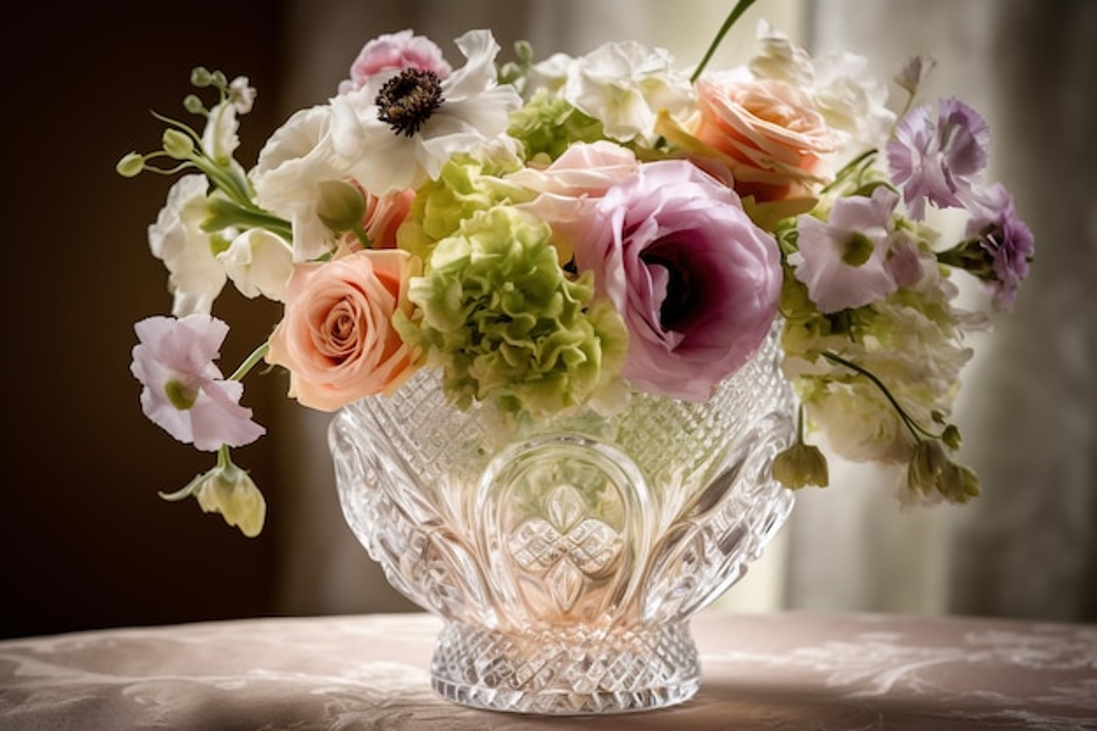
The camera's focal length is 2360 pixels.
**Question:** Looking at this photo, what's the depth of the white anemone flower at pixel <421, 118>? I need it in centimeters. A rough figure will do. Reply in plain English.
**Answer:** Relative to the camera, the white anemone flower at pixel <421, 118> sits at a depth of 86 centimeters.

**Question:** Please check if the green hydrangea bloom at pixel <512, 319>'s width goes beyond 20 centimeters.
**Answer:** no

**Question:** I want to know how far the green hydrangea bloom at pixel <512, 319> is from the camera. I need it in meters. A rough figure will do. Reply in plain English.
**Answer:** From the lens, the green hydrangea bloom at pixel <512, 319> is about 0.83 meters away.

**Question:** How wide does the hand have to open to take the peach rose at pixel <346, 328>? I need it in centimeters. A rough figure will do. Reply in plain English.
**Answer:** To grasp the peach rose at pixel <346, 328>, the gripper must open about 6 centimeters.

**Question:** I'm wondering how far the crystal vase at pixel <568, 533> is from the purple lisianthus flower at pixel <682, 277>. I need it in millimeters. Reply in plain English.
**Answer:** A string stretched from the purple lisianthus flower at pixel <682, 277> to the crystal vase at pixel <568, 533> would measure 108 millimeters.

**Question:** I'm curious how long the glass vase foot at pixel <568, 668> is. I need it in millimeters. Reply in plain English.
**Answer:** Measured end to end, the glass vase foot at pixel <568, 668> is approximately 104 millimeters.

